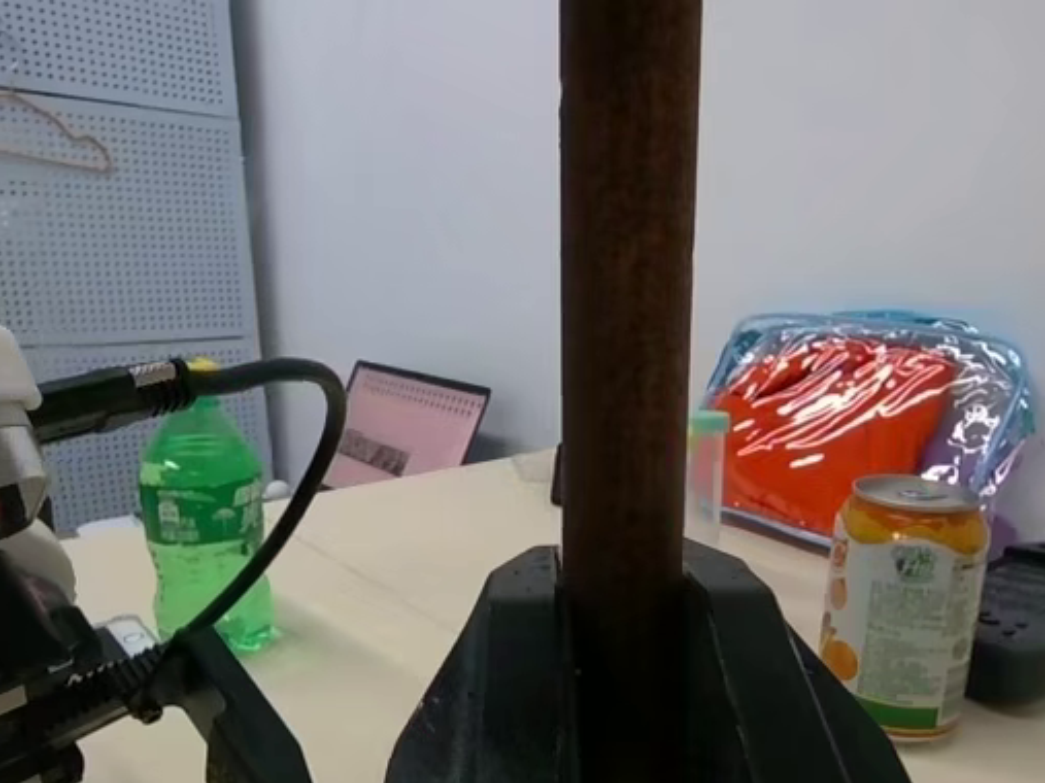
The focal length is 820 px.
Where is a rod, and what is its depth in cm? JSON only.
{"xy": [627, 50], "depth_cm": 6.8}
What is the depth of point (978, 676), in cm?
41.0
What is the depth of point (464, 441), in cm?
100.0
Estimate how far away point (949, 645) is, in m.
0.362
